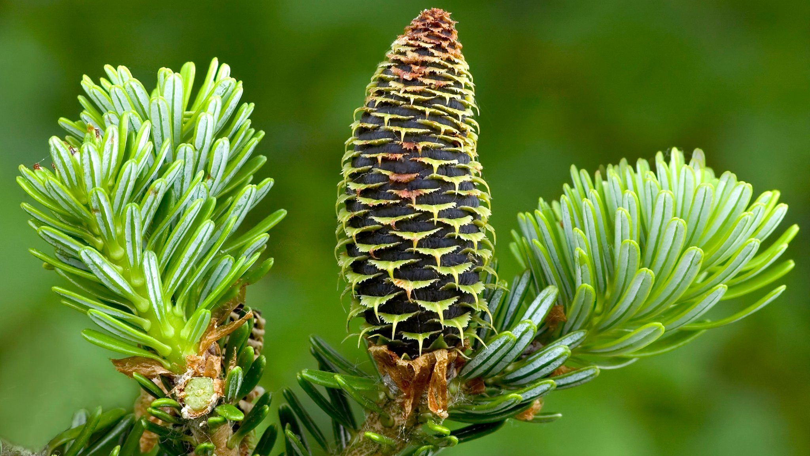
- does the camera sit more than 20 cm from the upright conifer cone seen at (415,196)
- no
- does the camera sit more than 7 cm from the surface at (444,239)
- yes
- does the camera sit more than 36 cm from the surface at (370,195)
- no
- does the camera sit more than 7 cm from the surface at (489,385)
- yes
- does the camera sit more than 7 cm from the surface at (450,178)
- yes
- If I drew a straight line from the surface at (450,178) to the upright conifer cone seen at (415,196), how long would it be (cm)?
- Approximately 0.7 cm.
